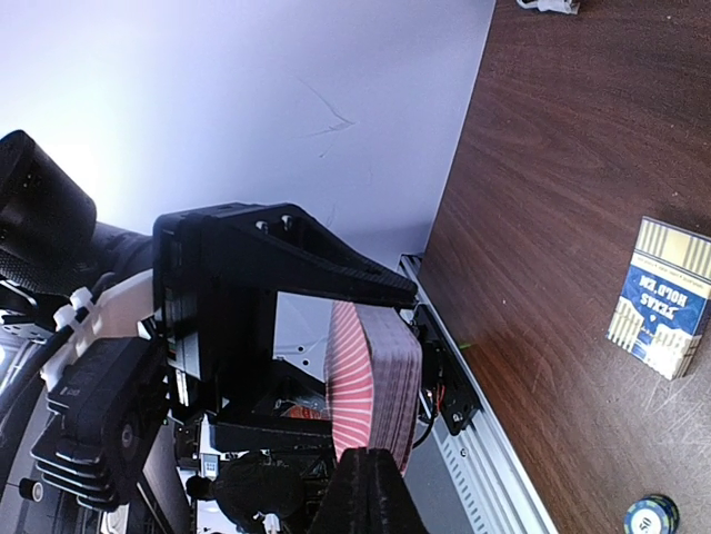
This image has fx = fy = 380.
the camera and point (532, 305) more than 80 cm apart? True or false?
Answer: False
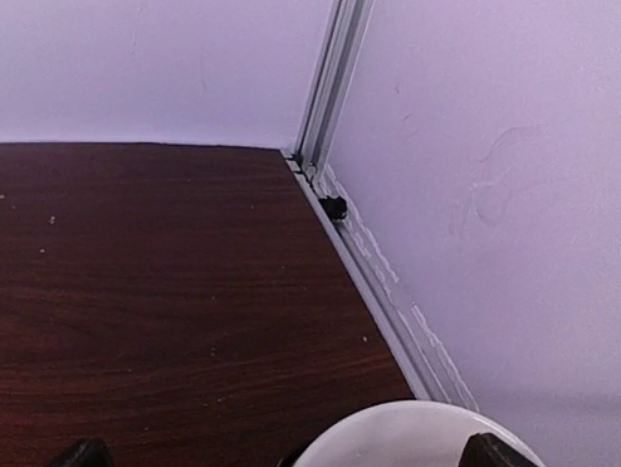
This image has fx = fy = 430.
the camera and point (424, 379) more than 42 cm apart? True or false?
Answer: False
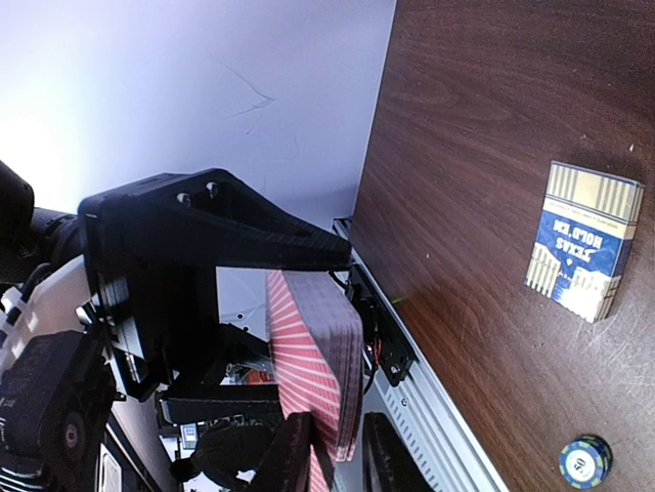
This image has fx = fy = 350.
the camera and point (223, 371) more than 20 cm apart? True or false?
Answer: False
